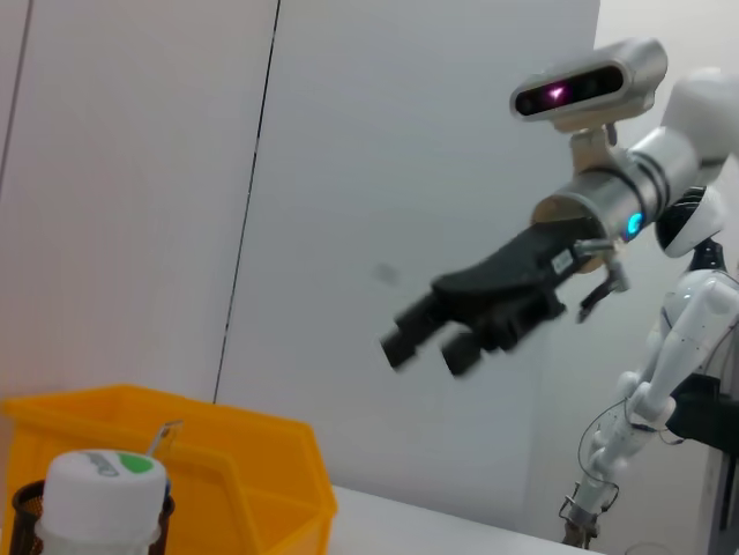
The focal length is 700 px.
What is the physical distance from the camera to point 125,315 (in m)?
0.70

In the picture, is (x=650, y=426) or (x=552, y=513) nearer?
(x=650, y=426)

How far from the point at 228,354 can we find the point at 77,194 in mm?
358

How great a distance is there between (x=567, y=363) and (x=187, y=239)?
1.83 meters

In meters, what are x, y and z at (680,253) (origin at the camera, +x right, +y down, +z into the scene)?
(0.906, -0.076, 2.018)

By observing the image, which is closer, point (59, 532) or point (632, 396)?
point (59, 532)

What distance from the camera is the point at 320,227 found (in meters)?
0.90

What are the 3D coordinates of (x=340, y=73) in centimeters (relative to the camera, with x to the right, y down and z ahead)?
(-2.8, -26.7, 90.9)

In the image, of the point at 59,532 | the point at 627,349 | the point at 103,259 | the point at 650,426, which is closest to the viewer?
the point at 59,532

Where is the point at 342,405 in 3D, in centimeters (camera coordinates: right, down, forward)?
(-2.4, 15.5, 87.3)

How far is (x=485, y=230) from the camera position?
850 mm

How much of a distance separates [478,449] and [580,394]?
1.61m

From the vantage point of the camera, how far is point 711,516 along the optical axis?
1809 mm

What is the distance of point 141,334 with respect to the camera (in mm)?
733

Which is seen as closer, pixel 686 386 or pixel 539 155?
pixel 539 155

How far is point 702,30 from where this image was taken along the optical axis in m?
2.33

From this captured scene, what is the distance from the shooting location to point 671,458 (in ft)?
6.48

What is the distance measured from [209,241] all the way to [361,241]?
187mm

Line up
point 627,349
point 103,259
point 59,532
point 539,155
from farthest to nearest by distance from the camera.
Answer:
point 627,349 → point 539,155 → point 103,259 → point 59,532

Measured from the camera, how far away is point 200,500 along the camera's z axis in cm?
44.7

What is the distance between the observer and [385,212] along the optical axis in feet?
2.89

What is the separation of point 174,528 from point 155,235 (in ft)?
1.18

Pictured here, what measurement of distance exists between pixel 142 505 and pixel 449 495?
688 millimetres
